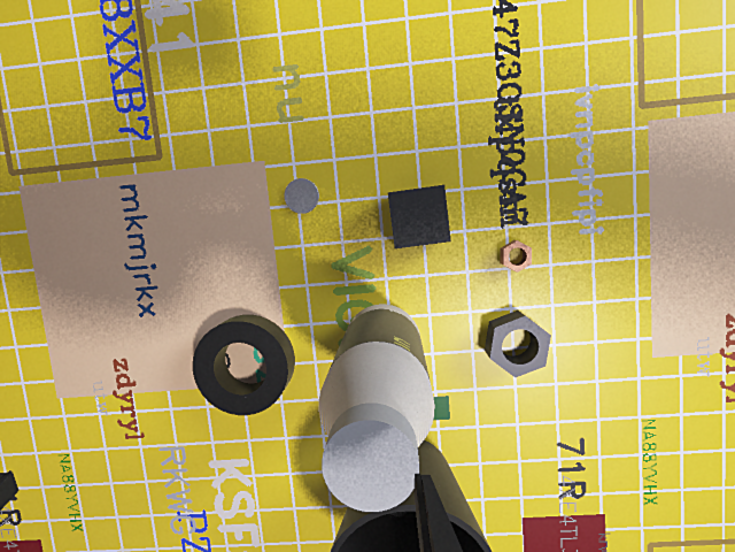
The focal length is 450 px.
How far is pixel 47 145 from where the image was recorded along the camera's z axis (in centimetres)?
27.9

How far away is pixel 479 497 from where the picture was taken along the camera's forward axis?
0.953ft

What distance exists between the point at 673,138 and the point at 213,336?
28.8 cm

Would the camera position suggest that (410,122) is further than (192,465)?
No

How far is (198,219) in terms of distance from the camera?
0.279m

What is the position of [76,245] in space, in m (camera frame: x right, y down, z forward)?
(-0.184, -0.019, 0.286)

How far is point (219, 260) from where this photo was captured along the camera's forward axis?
0.923 ft

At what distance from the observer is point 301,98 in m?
0.266

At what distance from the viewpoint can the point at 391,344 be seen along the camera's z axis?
19.2 cm

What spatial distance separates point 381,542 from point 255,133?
0.253 m

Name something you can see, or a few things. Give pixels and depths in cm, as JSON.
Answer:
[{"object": "cube", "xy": [419, 216], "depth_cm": 24.1}, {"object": "coin", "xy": [301, 196], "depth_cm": 27.1}, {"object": "bottle", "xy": [376, 404], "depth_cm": 14.9}, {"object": "nut", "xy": [527, 357], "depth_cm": 26.8}, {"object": "cup", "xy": [403, 524], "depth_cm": 28.5}]

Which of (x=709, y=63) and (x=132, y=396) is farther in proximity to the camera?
(x=132, y=396)

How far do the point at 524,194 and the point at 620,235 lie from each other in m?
0.061

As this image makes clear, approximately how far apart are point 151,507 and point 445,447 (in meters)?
0.202

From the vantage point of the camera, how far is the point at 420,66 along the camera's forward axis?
10.24 inches

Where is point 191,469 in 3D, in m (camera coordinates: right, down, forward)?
(-0.117, 0.128, 0.300)

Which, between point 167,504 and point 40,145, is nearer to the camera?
point 40,145

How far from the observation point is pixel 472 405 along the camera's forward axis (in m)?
0.283
